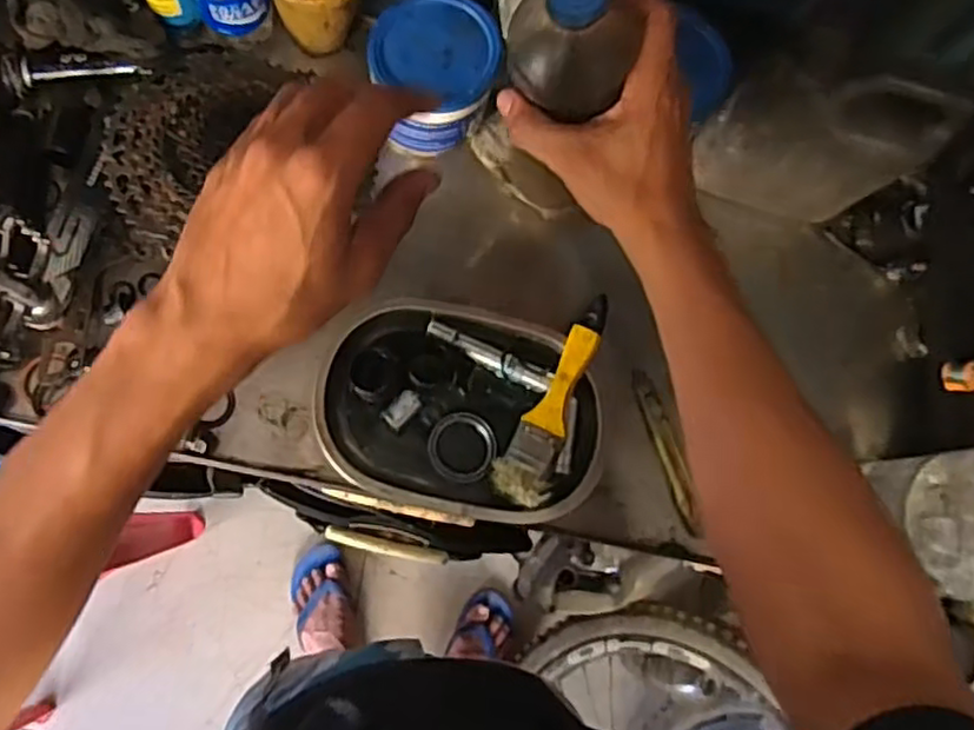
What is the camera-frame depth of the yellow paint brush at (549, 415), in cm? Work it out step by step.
Opposite edges: (601, 295), (525, 507)
Actual size across the view: about 17.2 cm
Size in pixels = sqrt((601 - 525)^2 + (507 - 295)^2) = 225 px
Focal length: about 760 px
Distance = focal length * actual size / size in pixels = 760 * 17.2 / 225 = 58.1 cm
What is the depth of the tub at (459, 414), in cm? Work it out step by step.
Opposite edges: (313, 412), (600, 412)
Actual size across the view: about 23.0 cm
Size in pixels = 600 - 313 = 287 px
Distance = focal length * actual size / size in pixels = 760 * 23.0 / 287 = 60.9 cm
